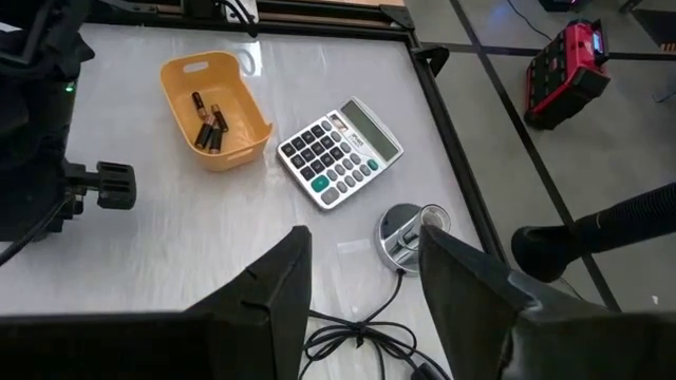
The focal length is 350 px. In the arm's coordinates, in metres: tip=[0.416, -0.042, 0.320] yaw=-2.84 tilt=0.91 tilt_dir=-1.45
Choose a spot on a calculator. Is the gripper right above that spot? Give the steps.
Calculator: pixel (343, 149)
Going straight down, the gripper lands at: (282, 350)
Offset right in the image ≈ 0.062 m
Offset up in the image ≈ 0.258 m
Image right, in the arm's axes = (cos(yaw), sin(yaw)) = (cos(-2.84), sin(-2.84)) = (-0.955, -0.297)
Image up, in the arm's axes = (-sin(yaw), cos(yaw)) = (0.297, -0.955)
Move = offset right × image right + offset up × image up = 0.062 × (-0.955, -0.297) + 0.258 × (0.297, -0.955) = (0.017, -0.265) m
New position = tip + move = (0.416, -0.042) + (0.017, -0.265) = (0.433, -0.307) m
Length of the move = √(0.017² + (-0.265)²) = 0.266 m
Lined up (within 0.02 m)? 0.266 ≥ 0.02, so no
